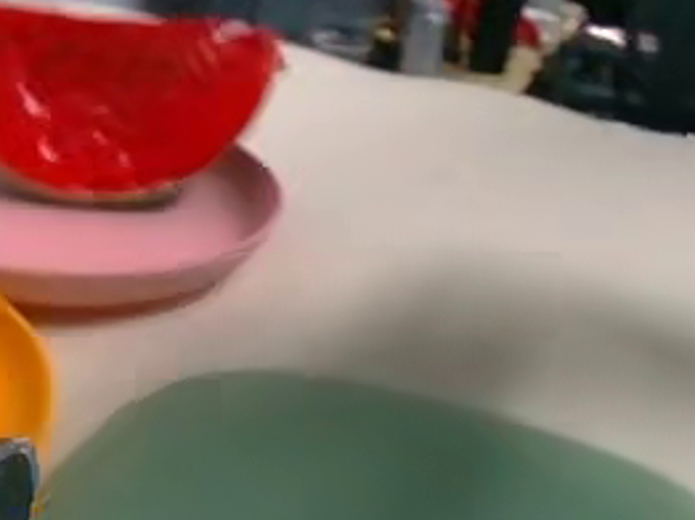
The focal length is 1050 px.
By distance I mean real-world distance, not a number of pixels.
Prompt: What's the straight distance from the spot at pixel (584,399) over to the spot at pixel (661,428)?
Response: Approximately 2.9cm.

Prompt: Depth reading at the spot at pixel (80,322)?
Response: Approximately 37.5cm.

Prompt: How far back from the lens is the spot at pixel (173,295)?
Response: Approximately 40.1cm.

